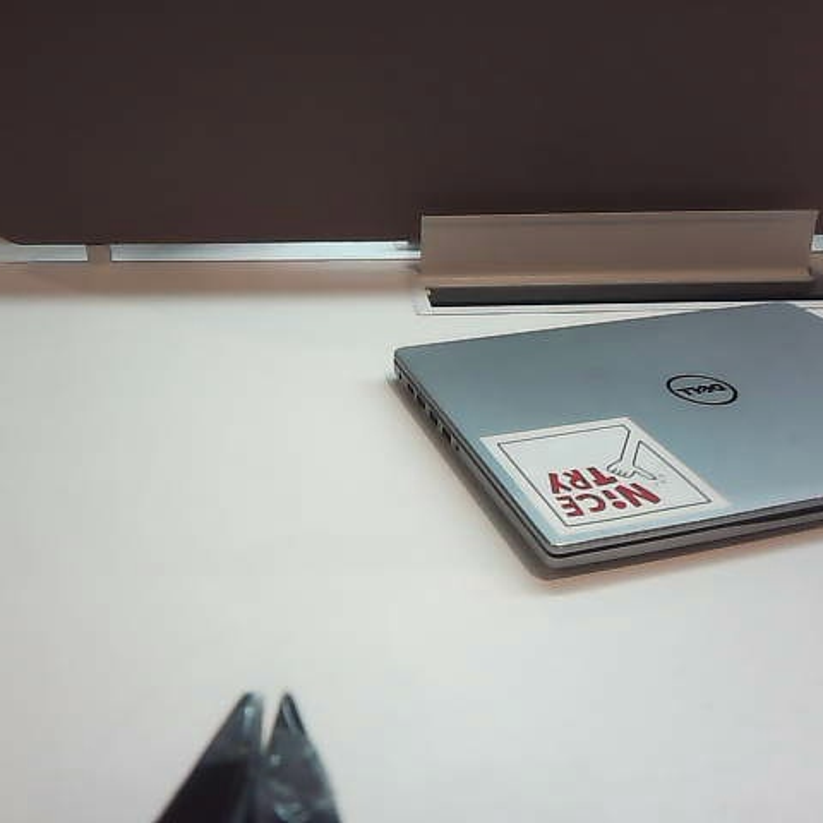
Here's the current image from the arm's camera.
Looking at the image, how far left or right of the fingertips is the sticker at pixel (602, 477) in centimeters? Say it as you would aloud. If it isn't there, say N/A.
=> Right: fourteen centimetres
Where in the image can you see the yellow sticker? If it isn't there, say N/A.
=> N/A
